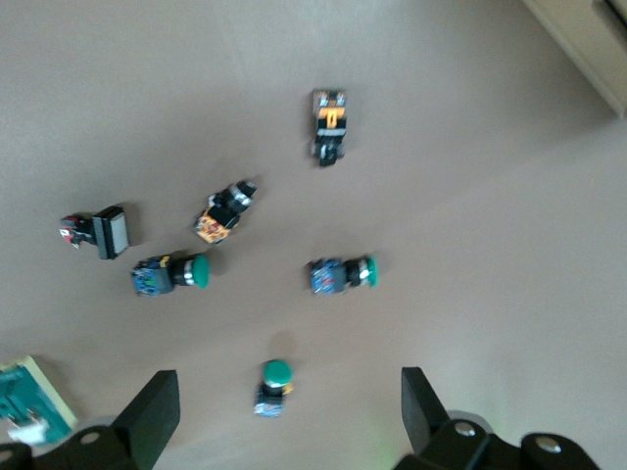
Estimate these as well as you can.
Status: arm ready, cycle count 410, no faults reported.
(1) Which sits closer to the camera, the green push button at (277, 374) or point (535, 128), in this frame? Reply in plain English.
Solution: In this photo, of the green push button at (277, 374) and point (535, 128), the one closer to the camera is point (535, 128).
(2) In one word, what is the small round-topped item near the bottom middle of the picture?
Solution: Button
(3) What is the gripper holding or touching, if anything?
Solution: The gripper isn't holding or touching anything.
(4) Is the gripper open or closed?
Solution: It is open
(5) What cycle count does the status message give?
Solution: The cycle count is 410.
